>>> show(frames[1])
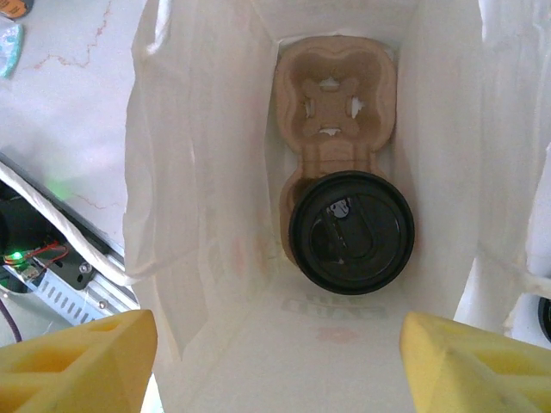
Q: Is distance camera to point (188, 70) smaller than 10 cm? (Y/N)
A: N.
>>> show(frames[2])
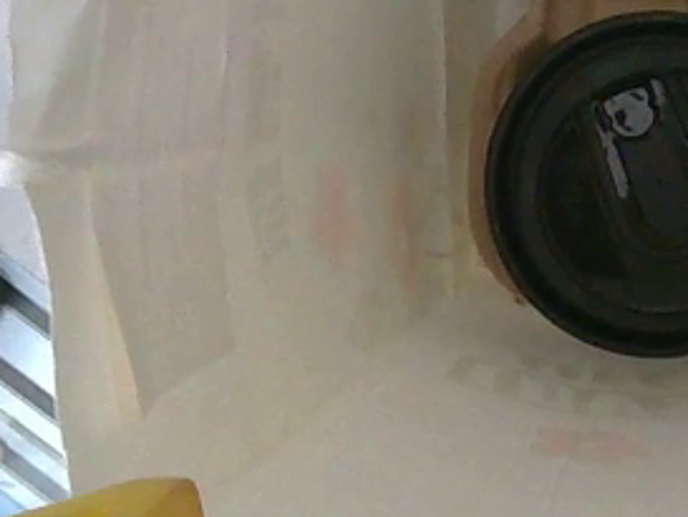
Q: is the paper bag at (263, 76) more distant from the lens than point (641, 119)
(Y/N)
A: N.
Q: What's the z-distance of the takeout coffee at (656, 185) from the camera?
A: 22.9 cm.
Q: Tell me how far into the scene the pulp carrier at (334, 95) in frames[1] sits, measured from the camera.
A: About 34.0 cm.
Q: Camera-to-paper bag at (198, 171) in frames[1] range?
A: Depth: 17.4 cm.
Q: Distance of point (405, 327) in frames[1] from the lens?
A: Maybe 9.1 cm.
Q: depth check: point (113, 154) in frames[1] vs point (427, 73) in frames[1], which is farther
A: I'd go with point (113, 154) in frames[1].
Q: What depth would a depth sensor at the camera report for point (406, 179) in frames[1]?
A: The depth is 25.1 cm.
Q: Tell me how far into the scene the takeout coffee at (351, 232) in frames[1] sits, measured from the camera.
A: The depth is 22.7 cm.
